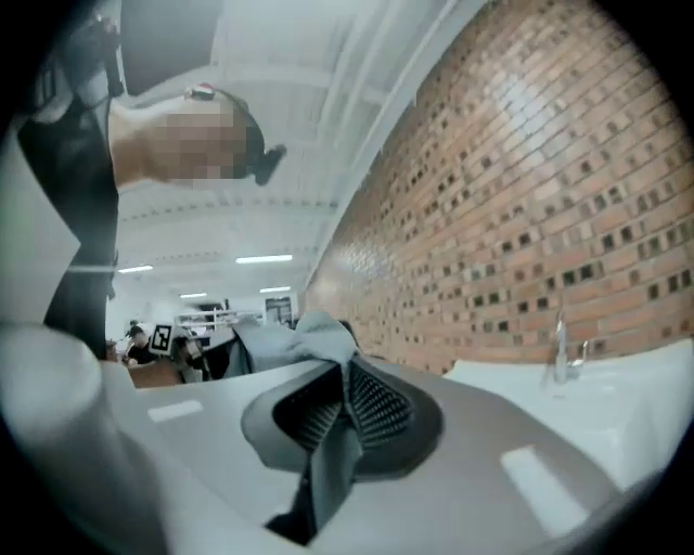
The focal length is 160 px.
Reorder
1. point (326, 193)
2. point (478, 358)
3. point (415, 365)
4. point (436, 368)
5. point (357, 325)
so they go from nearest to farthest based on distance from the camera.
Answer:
point (478, 358) → point (436, 368) → point (415, 365) → point (357, 325) → point (326, 193)

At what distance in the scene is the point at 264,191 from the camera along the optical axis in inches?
77.86

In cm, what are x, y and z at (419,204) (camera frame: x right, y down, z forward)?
(43.7, -44.5, 91.3)

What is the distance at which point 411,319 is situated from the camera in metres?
1.043

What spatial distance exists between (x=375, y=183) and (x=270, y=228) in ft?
7.058

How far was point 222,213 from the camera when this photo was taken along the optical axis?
1.996m

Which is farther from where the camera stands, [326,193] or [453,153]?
[326,193]

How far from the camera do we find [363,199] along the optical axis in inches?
61.95

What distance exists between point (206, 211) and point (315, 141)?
6.455ft

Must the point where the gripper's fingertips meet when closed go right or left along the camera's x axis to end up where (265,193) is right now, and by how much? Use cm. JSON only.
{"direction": "left", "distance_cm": 116.9}

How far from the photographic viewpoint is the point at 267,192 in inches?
79.03

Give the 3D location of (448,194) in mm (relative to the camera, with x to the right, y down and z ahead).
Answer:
(518, -424, 717)

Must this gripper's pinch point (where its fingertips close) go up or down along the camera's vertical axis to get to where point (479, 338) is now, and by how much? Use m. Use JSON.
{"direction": "down", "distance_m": 0.234}

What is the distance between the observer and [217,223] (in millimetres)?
2221

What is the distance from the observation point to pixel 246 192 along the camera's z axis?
6.228 feet

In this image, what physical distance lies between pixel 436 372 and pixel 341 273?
173.1 cm

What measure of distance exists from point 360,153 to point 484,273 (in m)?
1.407

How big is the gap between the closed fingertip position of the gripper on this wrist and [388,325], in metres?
1.288

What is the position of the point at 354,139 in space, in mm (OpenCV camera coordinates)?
(55, -1314, 1293)

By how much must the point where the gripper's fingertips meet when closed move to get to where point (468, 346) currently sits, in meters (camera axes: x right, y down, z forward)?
(0.594, 0.288, 0.547)

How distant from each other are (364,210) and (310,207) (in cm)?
129.3

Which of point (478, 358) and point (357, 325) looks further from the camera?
point (357, 325)

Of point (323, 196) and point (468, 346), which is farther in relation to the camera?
point (323, 196)

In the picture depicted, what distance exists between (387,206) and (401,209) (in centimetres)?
18.0

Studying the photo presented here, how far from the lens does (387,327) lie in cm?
130.6

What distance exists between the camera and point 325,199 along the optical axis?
2435 millimetres

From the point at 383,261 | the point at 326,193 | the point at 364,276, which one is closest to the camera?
the point at 383,261
